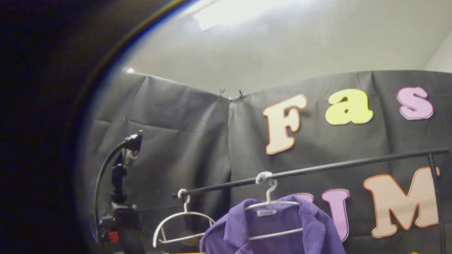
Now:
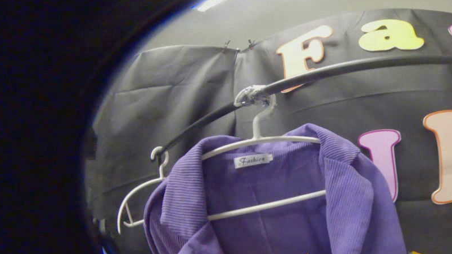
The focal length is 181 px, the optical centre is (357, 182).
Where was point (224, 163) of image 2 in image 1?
[252, 213]
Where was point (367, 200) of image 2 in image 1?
[322, 233]
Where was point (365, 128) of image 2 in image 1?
[326, 187]
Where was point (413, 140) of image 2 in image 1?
[358, 196]
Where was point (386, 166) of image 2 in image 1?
[339, 213]
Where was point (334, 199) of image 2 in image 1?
[306, 233]
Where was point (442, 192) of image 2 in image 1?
[378, 230]
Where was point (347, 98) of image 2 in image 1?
[314, 165]
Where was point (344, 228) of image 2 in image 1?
[311, 246]
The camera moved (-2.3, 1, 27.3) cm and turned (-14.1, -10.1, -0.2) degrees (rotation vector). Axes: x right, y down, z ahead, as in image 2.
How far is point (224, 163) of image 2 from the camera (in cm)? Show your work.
Same point in image 1: (252, 213)
Lens distortion: too large to triangulate
Depth ≈ 18.6 cm
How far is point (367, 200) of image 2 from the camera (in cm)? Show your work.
Same point in image 1: (322, 233)
Lens distortion: too large to triangulate
Depth ≈ 23.2 cm
